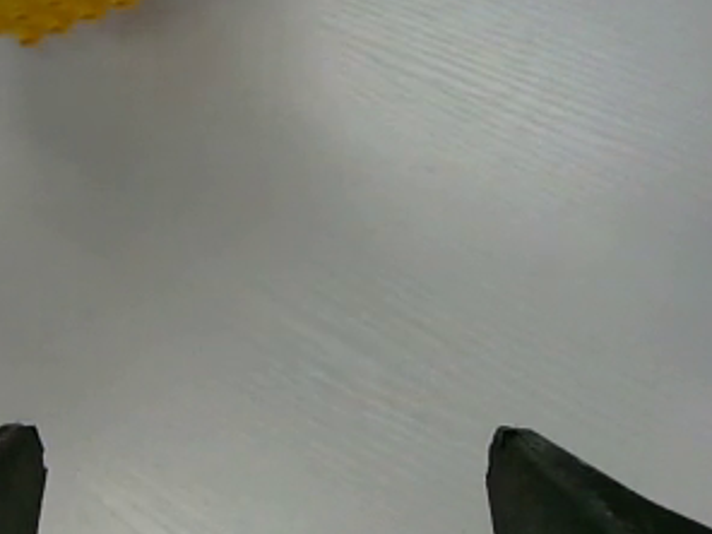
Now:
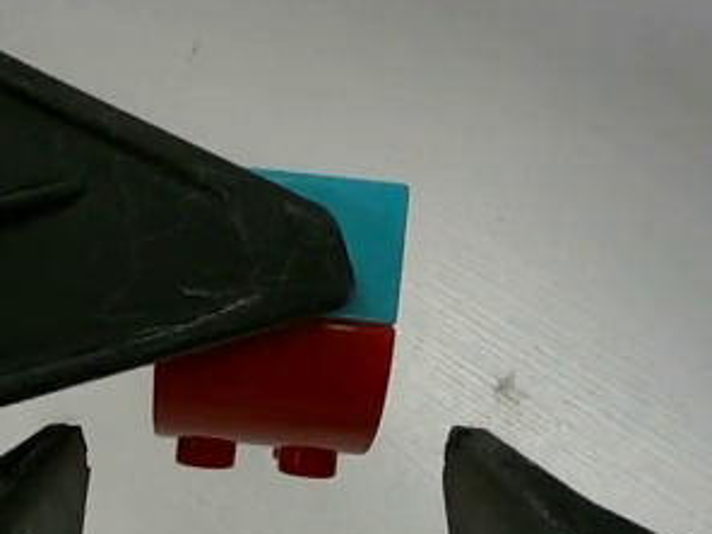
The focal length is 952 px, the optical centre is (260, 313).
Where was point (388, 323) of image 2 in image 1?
moved
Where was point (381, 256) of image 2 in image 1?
moved
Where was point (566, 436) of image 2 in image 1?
out of view
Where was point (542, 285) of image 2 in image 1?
out of view
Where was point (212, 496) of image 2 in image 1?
out of view
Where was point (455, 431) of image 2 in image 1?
on the gripper
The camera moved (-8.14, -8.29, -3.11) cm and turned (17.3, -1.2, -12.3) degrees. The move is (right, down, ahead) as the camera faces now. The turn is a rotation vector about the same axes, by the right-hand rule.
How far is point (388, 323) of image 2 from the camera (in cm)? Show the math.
In image 1: it moved, so can't triangulate
Estimated depth ≈ 12.5 cm
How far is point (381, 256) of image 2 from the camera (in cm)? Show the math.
In image 1: it moved, so can't triangulate
Estimated depth ≈ 12.5 cm
